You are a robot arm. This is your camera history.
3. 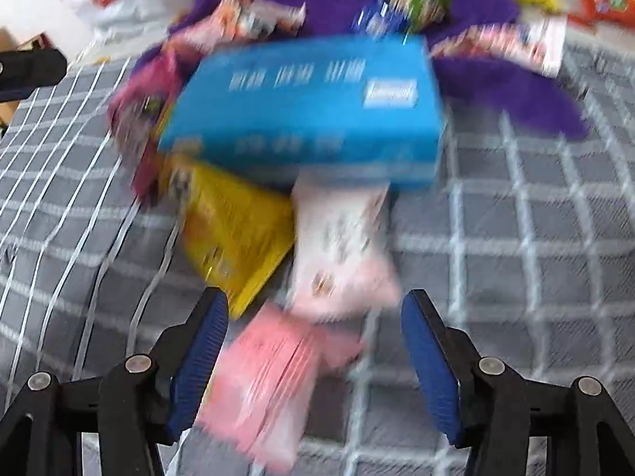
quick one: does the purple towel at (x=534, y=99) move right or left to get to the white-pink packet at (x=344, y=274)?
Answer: left
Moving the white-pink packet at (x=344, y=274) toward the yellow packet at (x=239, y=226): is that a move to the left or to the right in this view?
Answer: left
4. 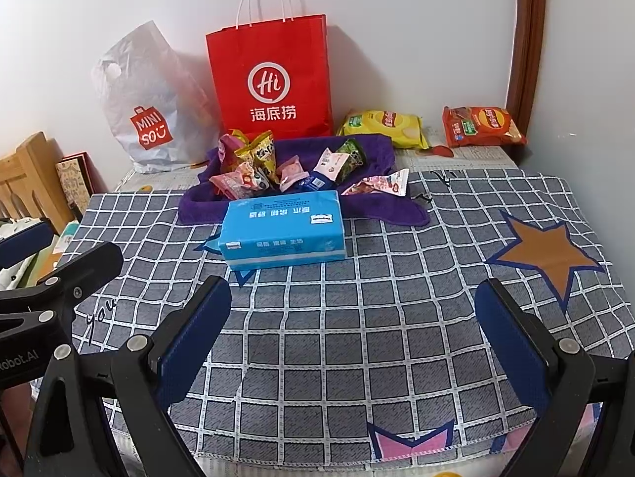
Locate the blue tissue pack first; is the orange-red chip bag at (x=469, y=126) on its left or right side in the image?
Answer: right
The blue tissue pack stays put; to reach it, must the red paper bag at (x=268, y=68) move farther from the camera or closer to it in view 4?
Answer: closer
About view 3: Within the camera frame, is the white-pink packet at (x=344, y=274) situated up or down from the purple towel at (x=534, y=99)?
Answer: down
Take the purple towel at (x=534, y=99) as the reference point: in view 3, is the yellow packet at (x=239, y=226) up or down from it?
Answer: down
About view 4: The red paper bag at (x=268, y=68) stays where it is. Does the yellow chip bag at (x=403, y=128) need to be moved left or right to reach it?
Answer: left
